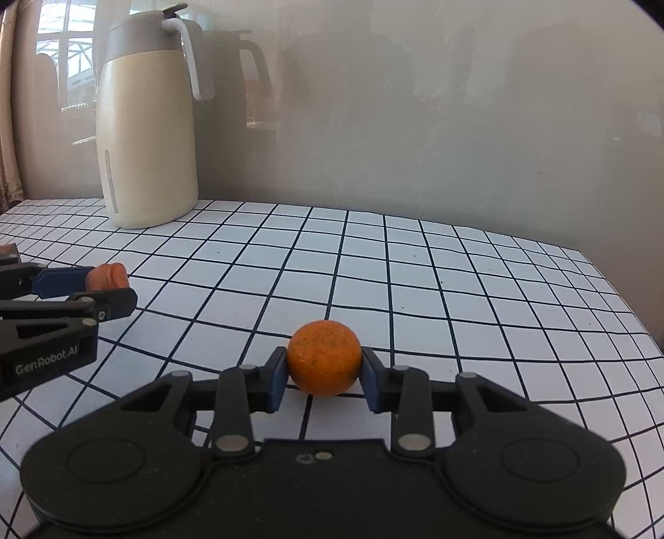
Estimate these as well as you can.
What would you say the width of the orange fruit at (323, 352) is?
0.032 metres
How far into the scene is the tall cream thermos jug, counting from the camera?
0.284 metres
